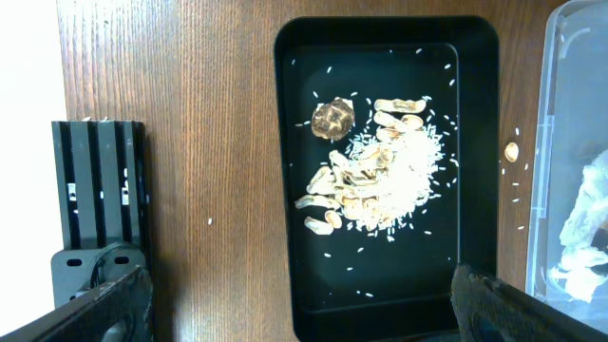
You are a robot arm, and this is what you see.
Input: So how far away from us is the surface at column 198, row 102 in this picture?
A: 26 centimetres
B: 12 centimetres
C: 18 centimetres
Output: A
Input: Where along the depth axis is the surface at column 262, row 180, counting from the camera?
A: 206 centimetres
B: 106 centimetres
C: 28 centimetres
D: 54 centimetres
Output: C
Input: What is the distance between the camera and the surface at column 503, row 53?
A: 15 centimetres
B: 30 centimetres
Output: B
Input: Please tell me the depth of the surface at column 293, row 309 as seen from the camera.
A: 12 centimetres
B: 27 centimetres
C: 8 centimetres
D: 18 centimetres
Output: B
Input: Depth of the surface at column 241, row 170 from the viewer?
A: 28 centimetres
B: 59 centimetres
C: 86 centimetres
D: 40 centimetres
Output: A
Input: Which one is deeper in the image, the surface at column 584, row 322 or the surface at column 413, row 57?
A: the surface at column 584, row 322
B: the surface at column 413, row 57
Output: A
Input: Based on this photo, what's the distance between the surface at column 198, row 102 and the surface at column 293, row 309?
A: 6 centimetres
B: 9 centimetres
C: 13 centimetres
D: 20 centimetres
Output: D
